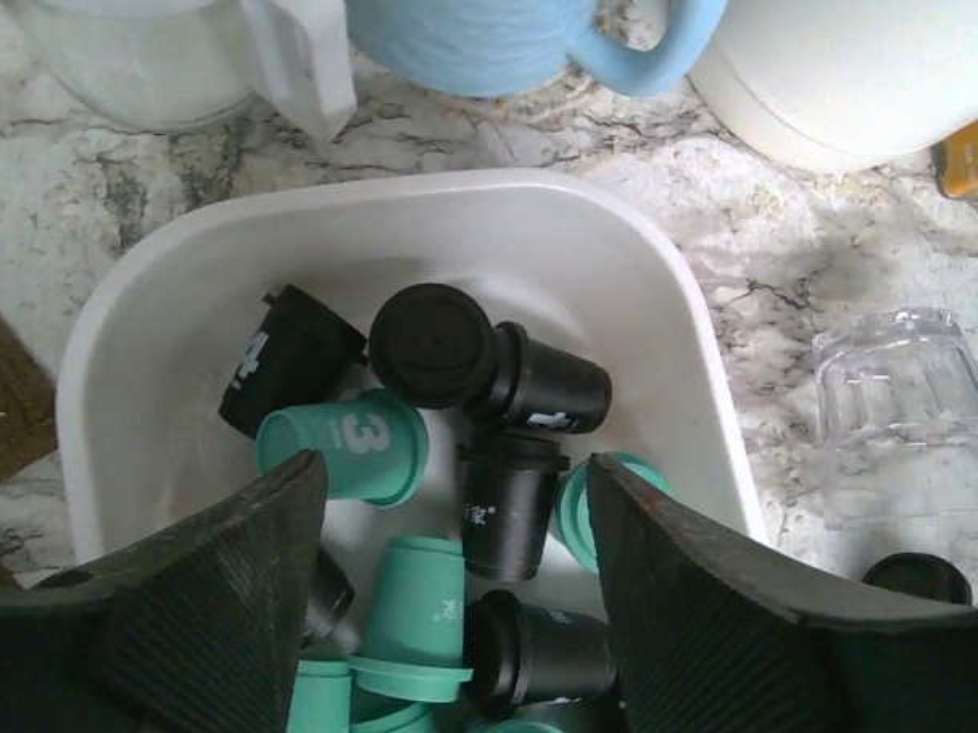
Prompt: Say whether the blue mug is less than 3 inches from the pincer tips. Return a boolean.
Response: False

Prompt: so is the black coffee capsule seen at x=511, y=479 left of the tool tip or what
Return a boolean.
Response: False

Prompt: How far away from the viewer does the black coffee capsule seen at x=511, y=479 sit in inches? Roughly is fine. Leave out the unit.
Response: 7

